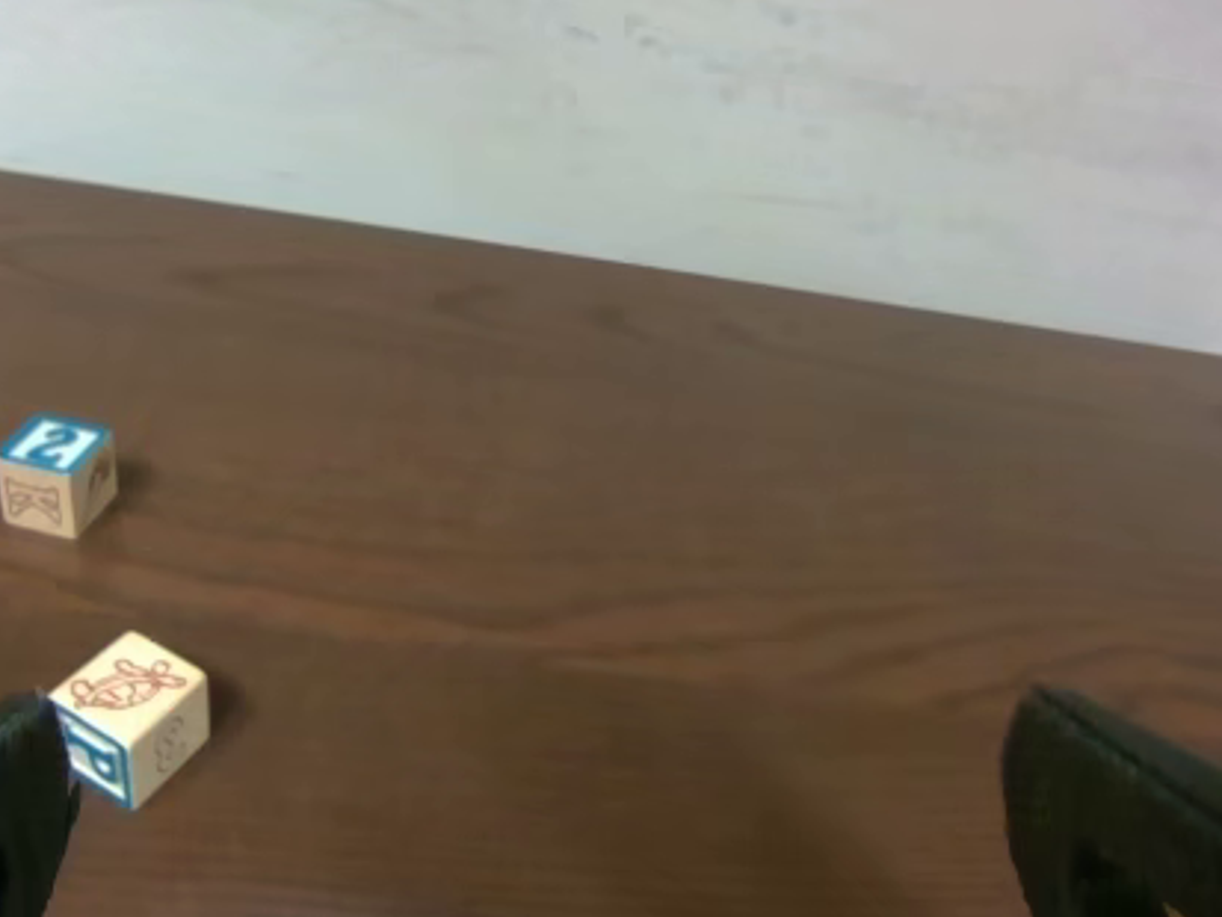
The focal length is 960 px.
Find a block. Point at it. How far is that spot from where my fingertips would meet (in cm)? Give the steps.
Where the fingertips would meet: at (518, 765), depth ≈ 9.5 cm
Block: at (131, 699), depth ≈ 25.8 cm
Forward = object depth − fingertip depth = 25.8 − 9.5 = 16.3 cm
Right of the fingertips ≈ -10.5 cm
Down from the fingertips ≈ 4.3 cm
Straight-line distance = √(forward² + right² + down²) = √(16.3² + (-10.5)² + 4.3²) = 19.9 cm
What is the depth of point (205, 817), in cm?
26.5
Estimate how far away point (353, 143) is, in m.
0.607
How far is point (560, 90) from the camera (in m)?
0.588
